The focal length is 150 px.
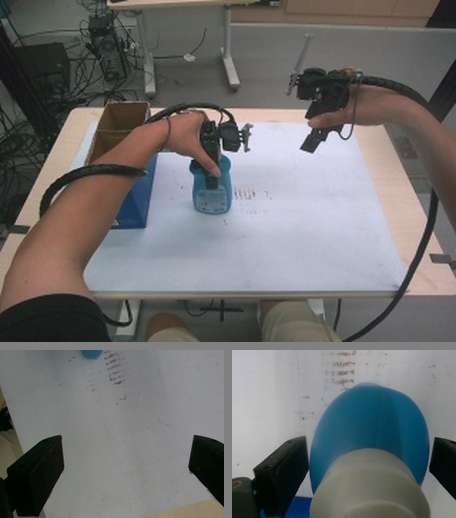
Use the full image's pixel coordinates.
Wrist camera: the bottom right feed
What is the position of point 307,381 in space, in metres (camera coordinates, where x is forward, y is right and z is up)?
(0.215, -0.051, 0.073)

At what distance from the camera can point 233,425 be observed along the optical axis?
0.810ft

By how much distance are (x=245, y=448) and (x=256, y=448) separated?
1.8 centimetres

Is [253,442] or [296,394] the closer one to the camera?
[296,394]

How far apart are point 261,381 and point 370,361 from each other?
15.5 cm

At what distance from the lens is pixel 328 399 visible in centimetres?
21.9

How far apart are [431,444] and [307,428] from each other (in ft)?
0.624

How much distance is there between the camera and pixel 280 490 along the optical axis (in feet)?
0.222

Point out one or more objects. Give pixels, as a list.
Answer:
- white cap (370, 484)

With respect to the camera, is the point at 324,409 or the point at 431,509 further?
the point at 431,509

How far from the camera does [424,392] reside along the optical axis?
0.202 m

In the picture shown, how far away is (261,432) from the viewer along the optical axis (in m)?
0.245

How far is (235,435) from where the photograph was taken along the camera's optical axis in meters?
0.252

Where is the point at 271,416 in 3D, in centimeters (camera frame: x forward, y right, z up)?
(23.6, -10.9, 2.6)

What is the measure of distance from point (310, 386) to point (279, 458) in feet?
0.544

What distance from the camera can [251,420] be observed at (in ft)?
0.792

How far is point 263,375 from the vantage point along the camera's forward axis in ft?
0.721

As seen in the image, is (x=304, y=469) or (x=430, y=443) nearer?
(x=304, y=469)
